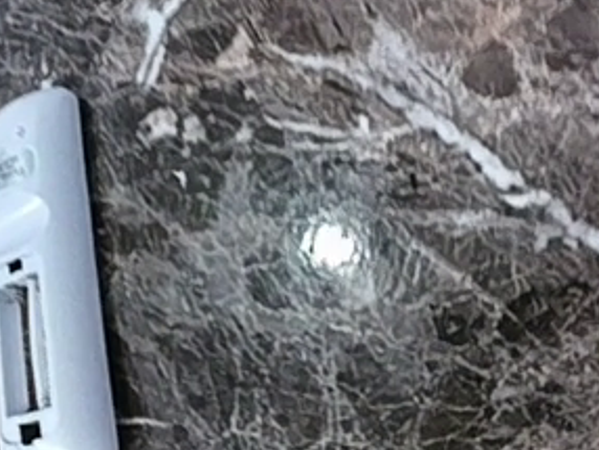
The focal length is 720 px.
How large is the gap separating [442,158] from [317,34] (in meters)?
0.058

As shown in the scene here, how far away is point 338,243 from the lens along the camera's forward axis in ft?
0.645

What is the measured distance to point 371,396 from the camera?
0.182m

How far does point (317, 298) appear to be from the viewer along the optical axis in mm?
196

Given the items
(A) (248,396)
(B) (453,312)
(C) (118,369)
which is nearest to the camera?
(B) (453,312)

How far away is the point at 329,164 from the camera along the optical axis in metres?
0.203

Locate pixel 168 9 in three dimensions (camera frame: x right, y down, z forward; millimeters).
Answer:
(-46, -78, 247)

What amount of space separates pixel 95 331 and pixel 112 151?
6.5cm

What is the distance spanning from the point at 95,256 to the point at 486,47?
0.467 ft

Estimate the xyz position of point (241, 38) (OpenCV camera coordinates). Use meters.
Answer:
(-0.018, -0.061, 0.228)

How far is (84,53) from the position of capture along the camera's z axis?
263 millimetres

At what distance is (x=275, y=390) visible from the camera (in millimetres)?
194

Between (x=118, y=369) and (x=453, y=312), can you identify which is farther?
(x=118, y=369)

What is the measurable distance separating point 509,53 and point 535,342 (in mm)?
76

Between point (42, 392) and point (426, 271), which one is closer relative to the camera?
point (426, 271)

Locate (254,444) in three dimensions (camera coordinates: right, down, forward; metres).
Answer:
(-0.011, 0.061, 0.193)

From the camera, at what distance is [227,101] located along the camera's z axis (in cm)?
22.5

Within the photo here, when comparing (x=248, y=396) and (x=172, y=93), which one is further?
(x=172, y=93)

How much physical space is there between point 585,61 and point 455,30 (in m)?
0.038

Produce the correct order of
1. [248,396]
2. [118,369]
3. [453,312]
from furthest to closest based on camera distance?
[118,369], [248,396], [453,312]

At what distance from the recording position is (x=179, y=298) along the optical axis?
21.7 cm

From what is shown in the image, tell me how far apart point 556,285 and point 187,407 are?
0.110 metres

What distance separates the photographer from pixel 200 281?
0.704ft
